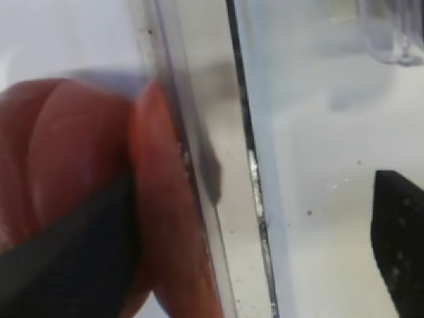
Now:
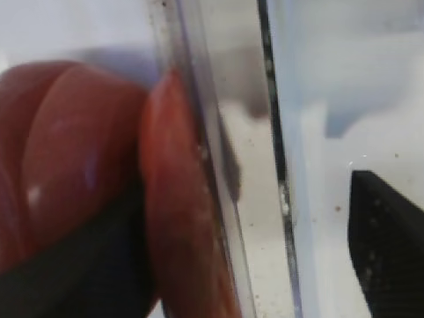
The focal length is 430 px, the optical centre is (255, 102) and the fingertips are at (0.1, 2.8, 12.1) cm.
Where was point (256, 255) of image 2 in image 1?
[236, 259]
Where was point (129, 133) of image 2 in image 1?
[119, 137]
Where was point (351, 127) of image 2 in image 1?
[317, 134]
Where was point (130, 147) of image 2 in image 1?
[120, 148]
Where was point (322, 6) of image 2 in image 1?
[287, 31]
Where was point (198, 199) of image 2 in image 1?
[182, 187]
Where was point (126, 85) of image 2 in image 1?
[114, 97]
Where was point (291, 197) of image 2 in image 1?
[265, 201]
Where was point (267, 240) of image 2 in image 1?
[246, 243]
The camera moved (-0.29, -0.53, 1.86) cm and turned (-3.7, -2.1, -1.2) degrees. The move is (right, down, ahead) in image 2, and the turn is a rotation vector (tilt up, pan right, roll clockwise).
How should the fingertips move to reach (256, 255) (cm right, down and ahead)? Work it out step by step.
Match in image 1: (236, 259)
Lens distortion: small
Without the rotation = (236, 259) rotated by (3.7, 2.1, 1.2) degrees = (249, 228)
Disparity in y = 228 − 255 = -27 px
Pixels from centre = 228 − 102 = 126 px
Depth = (focal length × move down − pixels from centre × move ahead) / disparity = (430 × (-0.53) − 126 × 1.86) / (-27) = (-227.9 − 234.36) / (-27) = -462.26 / (-27) = 17.1 cm
Right of the camera = (x − centre x) × depth / focal length = (256 − 255) × 17.1 / 430 = 0.0 cm
Down from the camera = (y − centre y) × depth / focal length = (255 − 102) × 17.1 / 430 = 6.1 cm
From the fingertips = (right, down, depth) − fingertips = (0.0, 6.1, 17.1) − (0.1, 2.8, 12.1) = (-0.1, 3.3, 5.0) cm
Would the fingertips close on that exact spot? no
